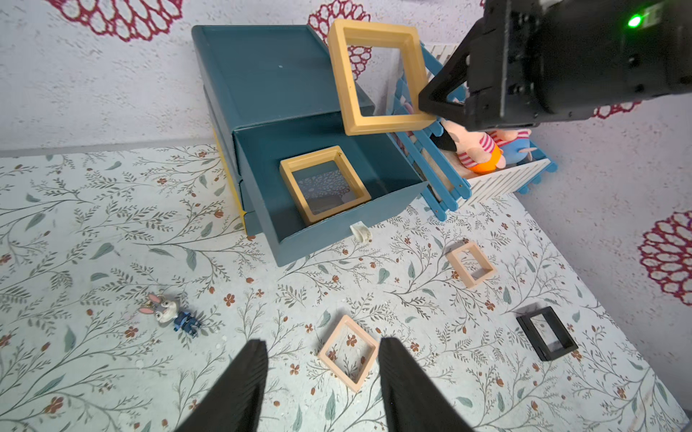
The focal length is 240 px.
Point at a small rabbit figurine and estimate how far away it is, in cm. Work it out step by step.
Pixel: (164, 308)
Endpoints: (150, 302), (194, 327)
Apparent size = √((194 - 150)² + (327 - 302)²) = 51 px
Real size ≈ 6.7 cm
Depth = focal length · real size / apparent size = 240 · 6.7 / 51 = 31.5 cm
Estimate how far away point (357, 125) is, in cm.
20.8
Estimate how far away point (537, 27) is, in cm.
13.5
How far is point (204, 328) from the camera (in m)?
0.34
